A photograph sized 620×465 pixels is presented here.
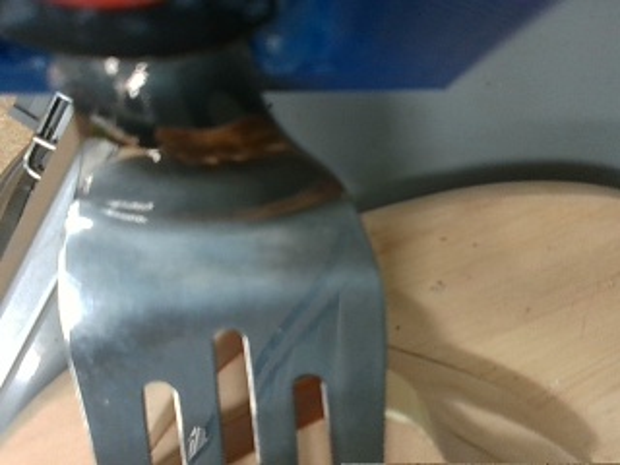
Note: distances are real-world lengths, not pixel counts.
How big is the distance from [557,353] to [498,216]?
0.130 ft

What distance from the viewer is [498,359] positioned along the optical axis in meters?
0.137

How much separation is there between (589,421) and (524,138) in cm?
7.3

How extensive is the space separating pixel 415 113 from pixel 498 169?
0.079 feet

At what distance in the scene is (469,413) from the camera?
0.122 metres

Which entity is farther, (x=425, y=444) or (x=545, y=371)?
(x=545, y=371)

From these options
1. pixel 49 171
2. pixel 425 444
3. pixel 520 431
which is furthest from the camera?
pixel 49 171

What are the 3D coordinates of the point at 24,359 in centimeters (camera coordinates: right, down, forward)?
(-7.3, 3.2, 14.7)

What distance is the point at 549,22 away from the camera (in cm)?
12.3

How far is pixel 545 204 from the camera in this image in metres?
0.122

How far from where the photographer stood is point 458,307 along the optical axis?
0.130 meters

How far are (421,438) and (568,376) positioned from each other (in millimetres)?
58

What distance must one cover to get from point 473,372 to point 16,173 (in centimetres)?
20.3

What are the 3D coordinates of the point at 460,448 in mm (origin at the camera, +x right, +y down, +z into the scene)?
(28, 43, 118)

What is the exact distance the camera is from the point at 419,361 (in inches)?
5.06

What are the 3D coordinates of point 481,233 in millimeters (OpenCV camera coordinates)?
(34, 1, 123)

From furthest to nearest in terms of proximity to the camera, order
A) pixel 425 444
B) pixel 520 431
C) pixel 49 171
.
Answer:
pixel 49 171 > pixel 520 431 > pixel 425 444

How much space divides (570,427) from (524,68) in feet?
0.289

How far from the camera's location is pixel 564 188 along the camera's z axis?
0.123 metres

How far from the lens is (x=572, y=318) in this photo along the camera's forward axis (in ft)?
0.439

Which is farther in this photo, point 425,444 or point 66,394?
point 66,394

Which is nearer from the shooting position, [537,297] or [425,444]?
[425,444]

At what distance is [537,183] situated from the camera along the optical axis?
0.125 m
